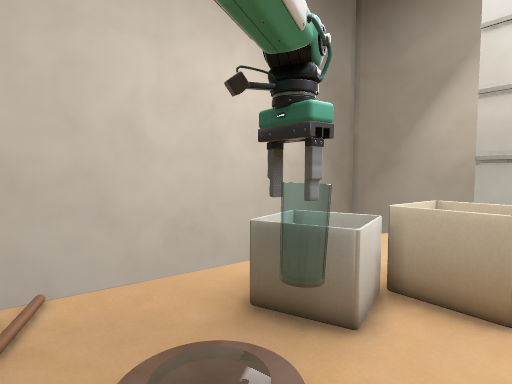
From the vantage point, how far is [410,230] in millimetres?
633

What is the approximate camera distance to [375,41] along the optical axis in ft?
10.089

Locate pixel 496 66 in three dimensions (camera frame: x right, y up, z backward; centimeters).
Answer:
(116.2, 60.7, -156.3)

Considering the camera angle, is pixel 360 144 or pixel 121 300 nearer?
pixel 121 300

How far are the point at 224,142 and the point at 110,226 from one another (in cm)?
95.9

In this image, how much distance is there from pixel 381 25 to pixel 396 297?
3.095 m

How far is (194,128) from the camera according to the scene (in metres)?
2.209

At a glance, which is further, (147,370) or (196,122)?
(196,122)

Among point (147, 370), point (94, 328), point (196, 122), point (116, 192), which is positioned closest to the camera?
point (147, 370)

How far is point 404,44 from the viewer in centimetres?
285.6

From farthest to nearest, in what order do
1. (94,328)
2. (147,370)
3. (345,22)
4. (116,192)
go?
(345,22) → (116,192) → (94,328) → (147,370)

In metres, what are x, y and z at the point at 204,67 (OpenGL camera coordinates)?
(-0.356, 0.860, -2.234)

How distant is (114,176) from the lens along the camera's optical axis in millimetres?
1908

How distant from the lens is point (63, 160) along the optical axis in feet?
5.724

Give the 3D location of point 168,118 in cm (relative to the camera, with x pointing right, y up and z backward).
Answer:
(-56.6, 47.6, -209.3)

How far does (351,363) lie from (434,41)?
299.2cm

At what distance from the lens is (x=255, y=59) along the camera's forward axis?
8.194ft

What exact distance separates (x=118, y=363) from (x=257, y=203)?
217.4 cm

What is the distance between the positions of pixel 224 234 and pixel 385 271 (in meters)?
1.685

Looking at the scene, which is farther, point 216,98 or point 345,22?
point 345,22

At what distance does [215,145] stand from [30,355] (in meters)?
1.964

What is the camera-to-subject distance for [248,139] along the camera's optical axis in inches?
98.13

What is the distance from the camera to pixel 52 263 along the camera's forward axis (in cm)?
173.6
